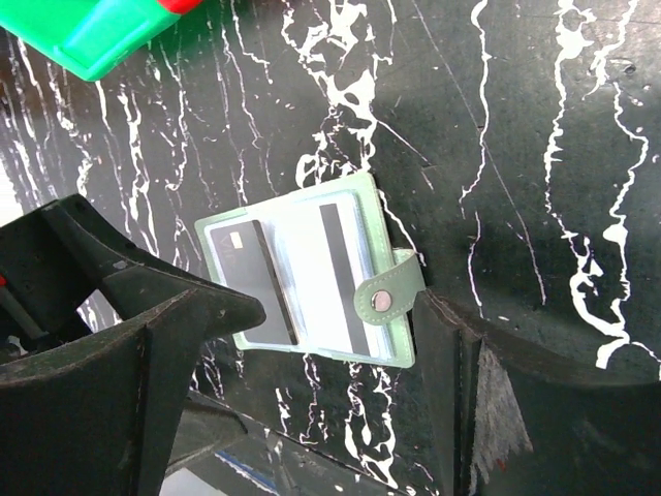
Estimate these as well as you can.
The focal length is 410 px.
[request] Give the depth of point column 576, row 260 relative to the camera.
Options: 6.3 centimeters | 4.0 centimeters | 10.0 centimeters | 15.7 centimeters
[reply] 15.7 centimeters
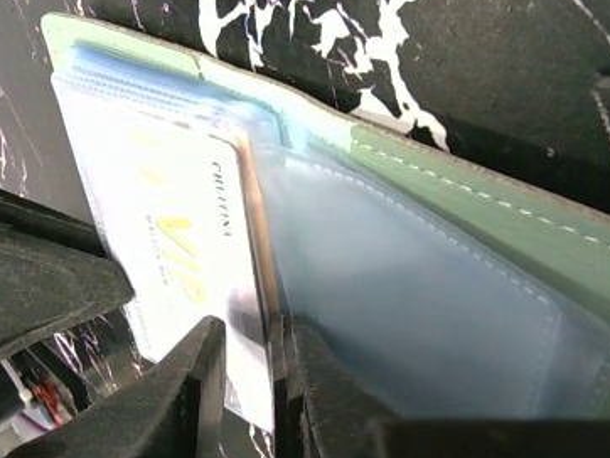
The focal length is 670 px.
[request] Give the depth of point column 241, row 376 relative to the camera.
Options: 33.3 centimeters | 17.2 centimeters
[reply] 17.2 centimeters
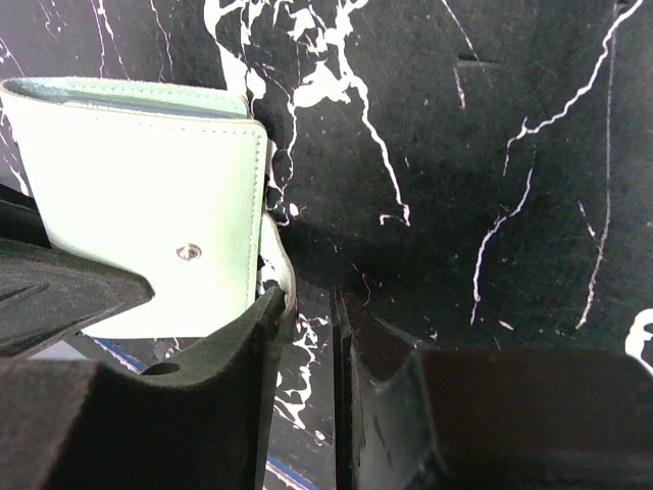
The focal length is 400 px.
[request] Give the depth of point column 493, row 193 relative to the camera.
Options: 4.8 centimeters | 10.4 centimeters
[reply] 10.4 centimeters
